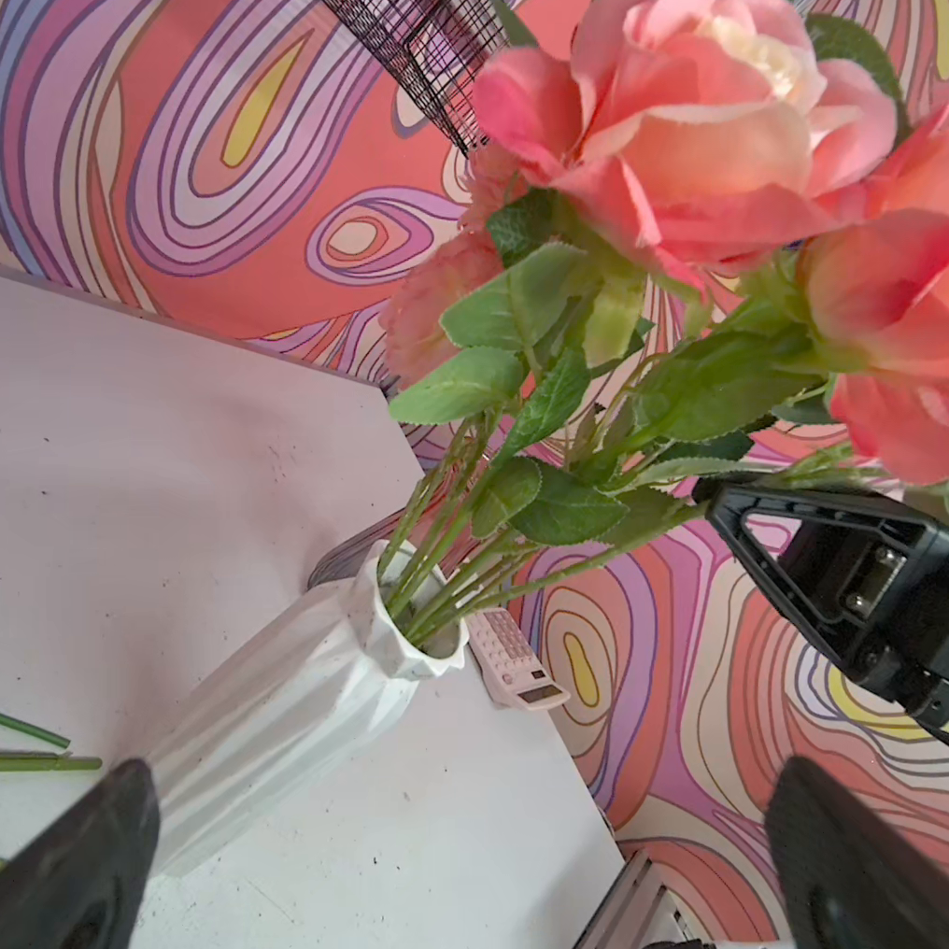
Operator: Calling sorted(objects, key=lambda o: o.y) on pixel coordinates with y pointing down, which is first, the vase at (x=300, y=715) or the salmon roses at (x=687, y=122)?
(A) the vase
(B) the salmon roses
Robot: (B) the salmon roses
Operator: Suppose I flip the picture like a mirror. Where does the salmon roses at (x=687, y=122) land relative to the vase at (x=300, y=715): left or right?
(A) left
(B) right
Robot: (A) left
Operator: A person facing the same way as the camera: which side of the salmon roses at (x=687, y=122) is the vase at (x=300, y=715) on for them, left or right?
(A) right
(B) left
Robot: (B) left
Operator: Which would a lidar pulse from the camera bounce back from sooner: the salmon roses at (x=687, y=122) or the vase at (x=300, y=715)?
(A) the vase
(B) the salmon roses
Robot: (B) the salmon roses
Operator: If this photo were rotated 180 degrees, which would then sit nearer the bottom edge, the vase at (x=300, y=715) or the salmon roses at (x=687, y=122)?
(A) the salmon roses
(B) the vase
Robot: (A) the salmon roses
